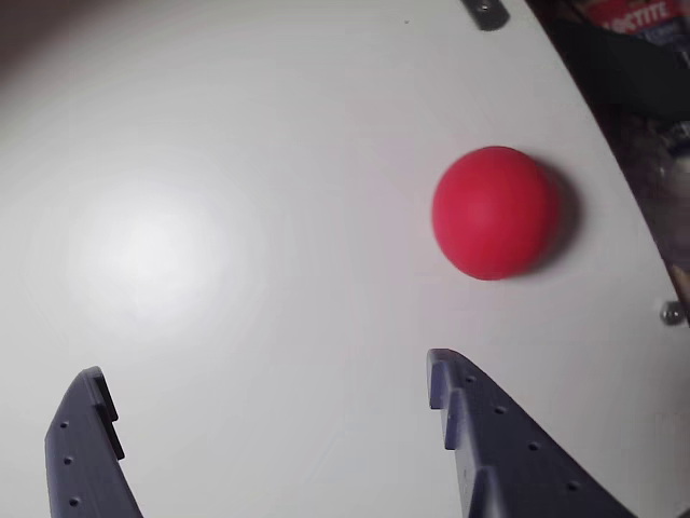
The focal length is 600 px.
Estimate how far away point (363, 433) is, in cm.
29.2
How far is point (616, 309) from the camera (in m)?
0.296
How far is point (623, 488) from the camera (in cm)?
29.1
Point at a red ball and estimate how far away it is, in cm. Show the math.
Position in the image: (495, 213)
Edge pixels: (498, 147), (498, 280)
Size in the image = 280 - 147 = 133 px
Real size ≈ 5.8 cm
Depth = focal length * real size / size in the image = 600 * 5.8 / 133 = 26.2 cm
